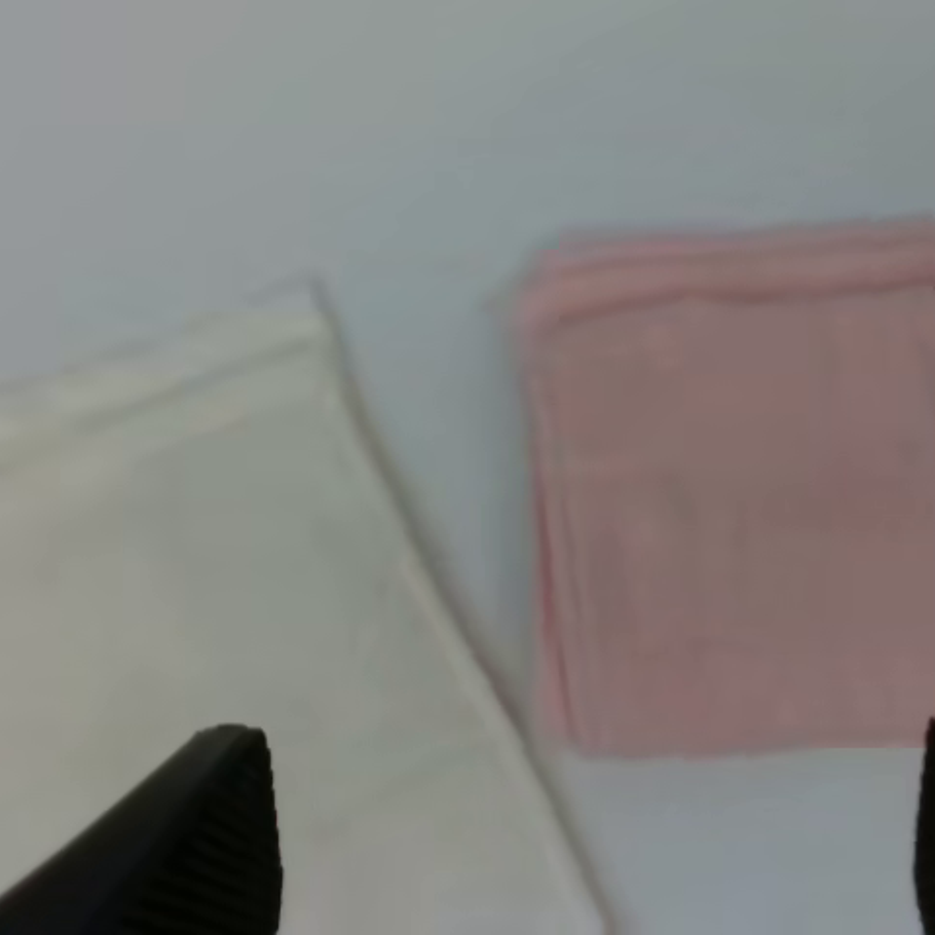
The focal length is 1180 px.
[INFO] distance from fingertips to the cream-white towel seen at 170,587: 7.6in
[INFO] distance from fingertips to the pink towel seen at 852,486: 6.9in
